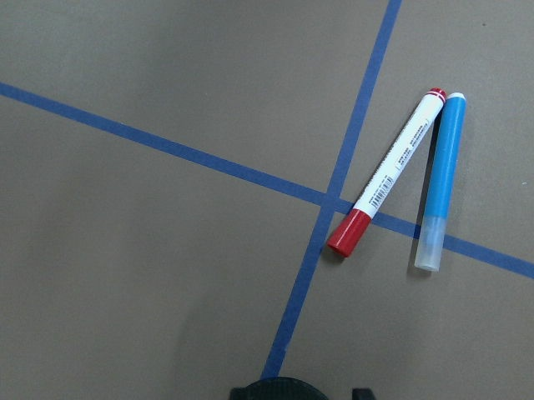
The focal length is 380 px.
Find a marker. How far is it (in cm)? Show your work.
Pixel: (345, 237)
Edges: (380, 165), (397, 176)
Span in pixels = sqrt((397 - 380)^2 + (176 - 165)^2) = 20 px
Physical span ≈ 1.4 cm
Distance from the camera = focal length * physical span / span in pixels = 380 * 1.4 / 20 = 26.6 cm
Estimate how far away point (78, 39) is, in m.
0.324
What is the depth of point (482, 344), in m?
0.245
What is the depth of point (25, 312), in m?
0.262
